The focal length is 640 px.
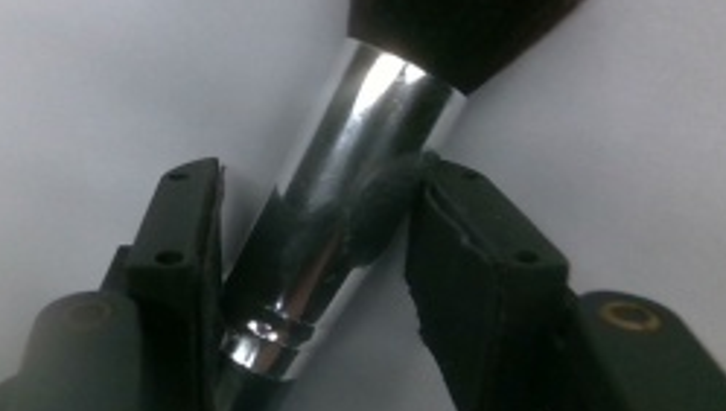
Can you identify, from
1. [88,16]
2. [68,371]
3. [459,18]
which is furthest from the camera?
[88,16]

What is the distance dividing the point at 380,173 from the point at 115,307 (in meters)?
0.04

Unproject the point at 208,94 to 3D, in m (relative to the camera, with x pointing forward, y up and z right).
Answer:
(0.104, 0.019, -0.026)

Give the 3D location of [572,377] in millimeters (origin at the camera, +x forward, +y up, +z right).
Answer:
(69, -17, 21)

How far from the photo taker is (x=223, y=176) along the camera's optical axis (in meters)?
0.10

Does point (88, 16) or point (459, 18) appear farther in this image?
point (88, 16)

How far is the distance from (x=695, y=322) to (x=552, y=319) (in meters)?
0.06

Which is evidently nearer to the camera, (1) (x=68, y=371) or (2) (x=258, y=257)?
(1) (x=68, y=371)

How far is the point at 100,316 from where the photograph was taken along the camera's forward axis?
0.06 metres

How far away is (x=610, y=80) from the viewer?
4.25 inches

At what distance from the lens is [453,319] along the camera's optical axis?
0.08 meters

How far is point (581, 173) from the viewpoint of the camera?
11.0cm

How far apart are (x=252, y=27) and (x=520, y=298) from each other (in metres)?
0.06

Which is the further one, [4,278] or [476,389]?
[4,278]

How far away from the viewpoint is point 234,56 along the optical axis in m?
0.10

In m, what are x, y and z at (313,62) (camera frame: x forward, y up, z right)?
(0.104, 0.024, -0.008)

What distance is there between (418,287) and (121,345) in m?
0.04

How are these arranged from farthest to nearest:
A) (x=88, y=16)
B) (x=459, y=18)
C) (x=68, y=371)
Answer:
1. (x=88, y=16)
2. (x=459, y=18)
3. (x=68, y=371)

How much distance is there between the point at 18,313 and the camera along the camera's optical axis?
10.8 centimetres

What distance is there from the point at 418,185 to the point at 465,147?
0.02 metres

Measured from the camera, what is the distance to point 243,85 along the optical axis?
0.10m

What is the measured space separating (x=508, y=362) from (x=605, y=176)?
0.161 feet

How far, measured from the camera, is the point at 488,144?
108mm
